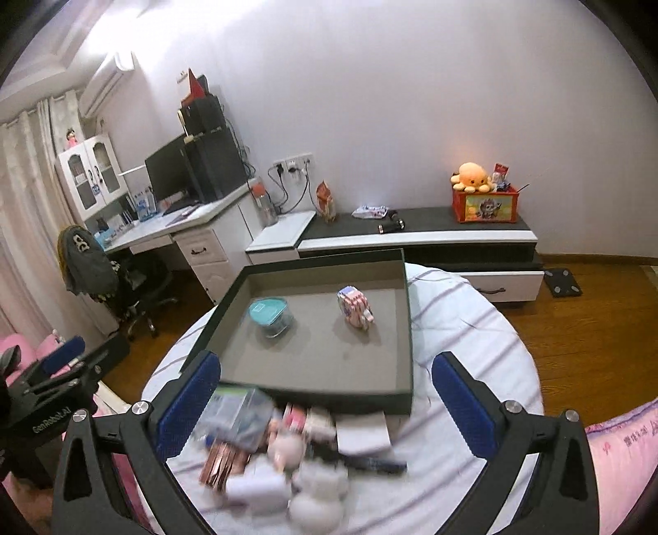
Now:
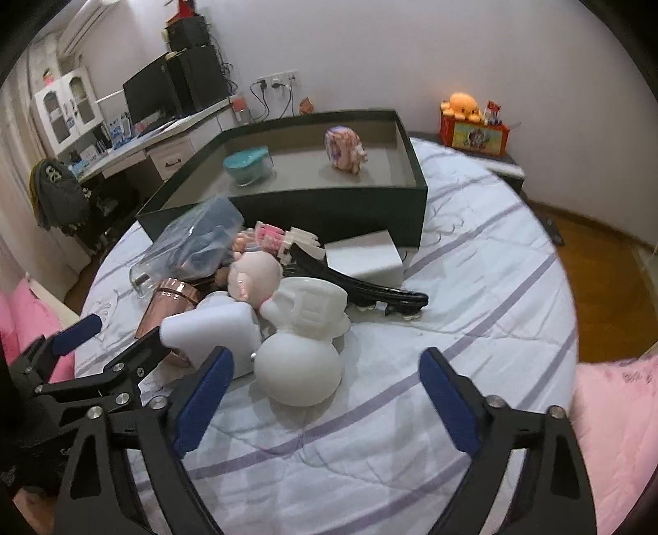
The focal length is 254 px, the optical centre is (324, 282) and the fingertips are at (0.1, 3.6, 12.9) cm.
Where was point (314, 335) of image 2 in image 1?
[326, 499]
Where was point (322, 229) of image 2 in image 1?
[334, 404]
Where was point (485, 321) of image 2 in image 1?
[451, 476]
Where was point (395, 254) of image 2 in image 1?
[386, 435]
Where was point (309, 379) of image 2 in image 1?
[322, 524]
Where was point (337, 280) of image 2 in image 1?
[343, 457]
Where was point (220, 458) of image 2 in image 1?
out of view
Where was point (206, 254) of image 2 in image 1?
[250, 436]
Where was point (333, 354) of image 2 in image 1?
[337, 508]
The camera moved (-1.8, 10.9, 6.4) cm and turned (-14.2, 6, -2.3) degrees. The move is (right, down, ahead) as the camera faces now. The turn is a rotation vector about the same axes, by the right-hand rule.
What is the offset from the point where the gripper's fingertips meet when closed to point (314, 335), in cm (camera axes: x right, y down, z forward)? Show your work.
In image 1: (326, 499)
Lens distortion: too large to triangulate
Depth by eye ~ 12.5 cm
Right of the camera = (x - centre x) * depth / focal length = (314 - 324) * 12.5 / 254 = -0.5 cm
Down from the camera = (y - centre y) * depth / focal length = (335 - 282) * 12.5 / 254 = 2.6 cm
From the fingertips = (right, down, depth) - fingertips = (-0.5, 2.6, 12.5) - (0.1, 3.6, 12.9) = (-0.6, -1.0, -0.4) cm
Would the fingertips close on that exact spot? maybe
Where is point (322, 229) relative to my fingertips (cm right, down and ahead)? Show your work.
In image 1: (334, 404)
Lens distortion: too large to triangulate
Depth by eye ~ 19.7 cm
Right of the camera = (x - centre x) * depth / focal length = (322 - 324) * 19.7 / 254 = -0.2 cm
Down from the camera = (y - centre y) * depth / focal length = (229 - 282) * 19.7 / 254 = -4.1 cm
From the fingertips = (right, down, depth) - fingertips = (-0.2, -4.1, 19.7) - (0.1, 3.6, 12.9) = (-0.3, -7.7, 6.8) cm
Would the fingertips close on that exact spot? no
